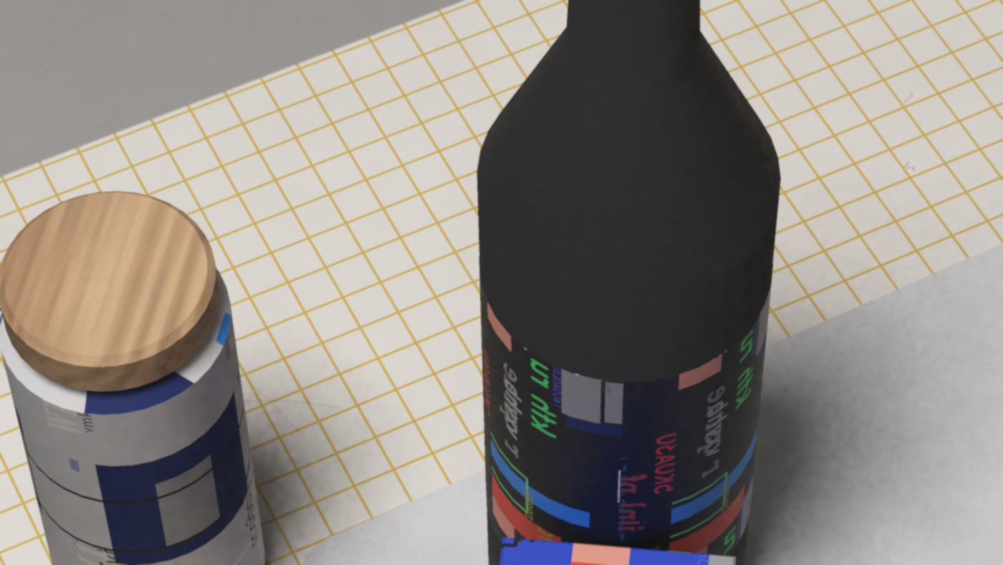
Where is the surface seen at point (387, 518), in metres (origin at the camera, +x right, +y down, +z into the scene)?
(-0.034, 0.071, 0.965)

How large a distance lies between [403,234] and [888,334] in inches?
6.17

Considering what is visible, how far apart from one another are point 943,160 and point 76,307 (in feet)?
1.10

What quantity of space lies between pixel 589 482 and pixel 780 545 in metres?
0.12

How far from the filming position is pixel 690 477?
33.67 inches

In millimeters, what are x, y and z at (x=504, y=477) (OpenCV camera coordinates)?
(1, 53, 881)

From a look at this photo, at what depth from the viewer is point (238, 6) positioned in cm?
230.8

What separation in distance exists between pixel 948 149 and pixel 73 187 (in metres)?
0.28

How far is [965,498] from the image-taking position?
967 mm

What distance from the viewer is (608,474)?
0.85 m

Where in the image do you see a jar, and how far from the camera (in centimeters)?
(128, 386), 82.5 centimeters

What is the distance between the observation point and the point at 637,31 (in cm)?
73.8

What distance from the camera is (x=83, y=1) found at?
2.31m

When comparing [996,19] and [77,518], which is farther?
[996,19]

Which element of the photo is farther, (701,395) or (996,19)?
(996,19)

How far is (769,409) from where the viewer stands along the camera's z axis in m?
0.99

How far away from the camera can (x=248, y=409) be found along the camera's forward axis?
0.99m

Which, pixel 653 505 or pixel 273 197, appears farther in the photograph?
pixel 273 197
